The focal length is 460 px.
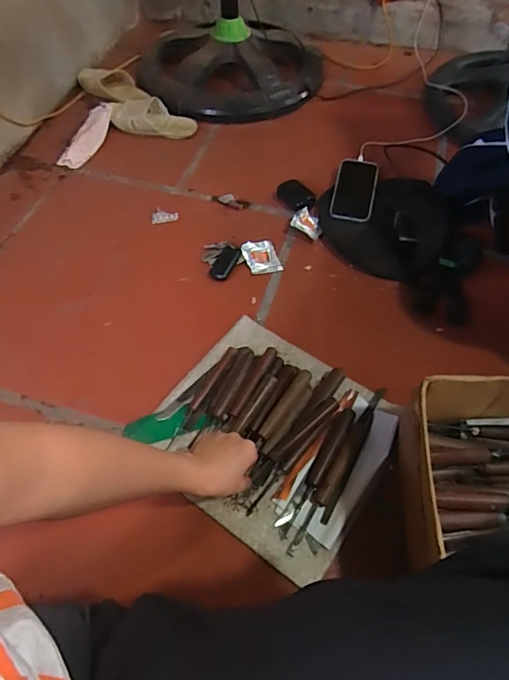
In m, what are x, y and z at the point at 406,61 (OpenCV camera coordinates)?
(0.408, -0.745, 1.244)

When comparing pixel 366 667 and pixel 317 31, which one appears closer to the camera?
pixel 366 667

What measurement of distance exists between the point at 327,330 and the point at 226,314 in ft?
0.556

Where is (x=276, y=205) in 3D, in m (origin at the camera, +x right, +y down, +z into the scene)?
(0.043, -0.266, 0.920)

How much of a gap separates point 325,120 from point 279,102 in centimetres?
11.6

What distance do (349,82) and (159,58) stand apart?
48.3 centimetres

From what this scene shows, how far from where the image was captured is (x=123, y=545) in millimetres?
569

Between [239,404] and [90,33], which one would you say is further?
[90,33]

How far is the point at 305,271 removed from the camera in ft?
2.690

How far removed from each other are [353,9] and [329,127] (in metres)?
0.464

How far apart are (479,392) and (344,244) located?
1.334 feet

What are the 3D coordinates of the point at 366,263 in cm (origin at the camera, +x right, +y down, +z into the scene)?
(20.1, -13.6, 83.2)

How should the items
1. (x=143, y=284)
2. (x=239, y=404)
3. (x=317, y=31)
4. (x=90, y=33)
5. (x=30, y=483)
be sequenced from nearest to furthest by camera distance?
(x=30, y=483) < (x=239, y=404) < (x=143, y=284) < (x=90, y=33) < (x=317, y=31)

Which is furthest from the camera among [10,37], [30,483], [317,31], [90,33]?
[317,31]

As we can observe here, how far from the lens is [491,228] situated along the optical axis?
90.5cm

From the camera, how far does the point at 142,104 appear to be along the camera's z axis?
1.046 m

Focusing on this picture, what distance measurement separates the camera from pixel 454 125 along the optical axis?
105.3 cm

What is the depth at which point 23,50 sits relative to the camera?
0.994 m

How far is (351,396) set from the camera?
0.671 meters

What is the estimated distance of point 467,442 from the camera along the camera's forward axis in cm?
59.7

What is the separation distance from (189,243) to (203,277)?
8.6cm

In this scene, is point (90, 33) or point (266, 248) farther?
point (90, 33)

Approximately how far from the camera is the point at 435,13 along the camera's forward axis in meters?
1.290
